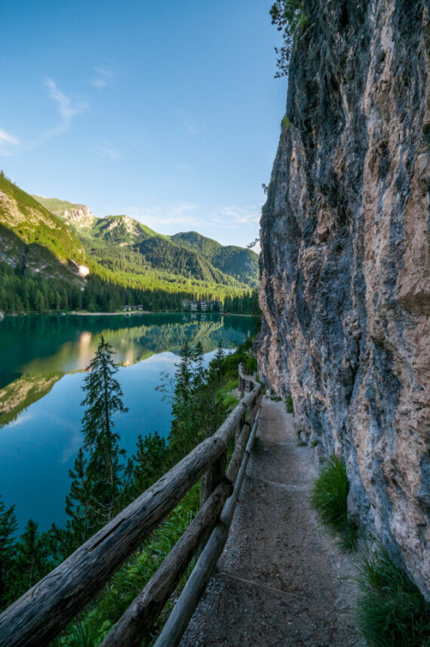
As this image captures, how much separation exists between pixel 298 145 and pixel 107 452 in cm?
1546

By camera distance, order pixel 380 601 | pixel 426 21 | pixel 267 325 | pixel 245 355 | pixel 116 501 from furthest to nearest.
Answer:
pixel 245 355 → pixel 267 325 → pixel 116 501 → pixel 380 601 → pixel 426 21

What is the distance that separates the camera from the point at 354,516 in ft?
13.3

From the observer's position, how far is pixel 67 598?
54.9 inches

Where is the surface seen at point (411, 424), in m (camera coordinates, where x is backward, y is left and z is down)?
(-2.64, -1.82, 0.94)

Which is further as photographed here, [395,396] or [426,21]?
[395,396]

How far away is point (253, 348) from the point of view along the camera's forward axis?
87.0 ft

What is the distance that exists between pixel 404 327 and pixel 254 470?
17.4 ft

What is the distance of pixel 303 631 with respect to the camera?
2.74 meters

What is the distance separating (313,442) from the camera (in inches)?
278

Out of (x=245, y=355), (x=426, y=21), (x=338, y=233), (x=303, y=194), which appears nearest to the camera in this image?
(x=426, y=21)

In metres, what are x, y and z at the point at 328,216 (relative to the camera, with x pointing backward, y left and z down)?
(-5.60, -2.22, -2.09)

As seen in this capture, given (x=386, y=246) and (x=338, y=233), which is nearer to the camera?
(x=386, y=246)

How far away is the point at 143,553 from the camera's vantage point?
4.61 m

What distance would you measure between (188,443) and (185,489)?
914 cm

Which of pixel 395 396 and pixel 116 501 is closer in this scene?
pixel 395 396

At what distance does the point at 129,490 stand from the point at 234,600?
10.1 metres

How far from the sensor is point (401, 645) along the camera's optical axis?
2285 millimetres

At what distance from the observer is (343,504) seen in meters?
4.35

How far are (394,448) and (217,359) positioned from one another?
34.9 m

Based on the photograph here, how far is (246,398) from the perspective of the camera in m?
6.29

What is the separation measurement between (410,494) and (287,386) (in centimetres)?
1117

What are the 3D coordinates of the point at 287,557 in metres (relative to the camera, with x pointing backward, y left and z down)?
(-3.86, -0.99, 3.17)
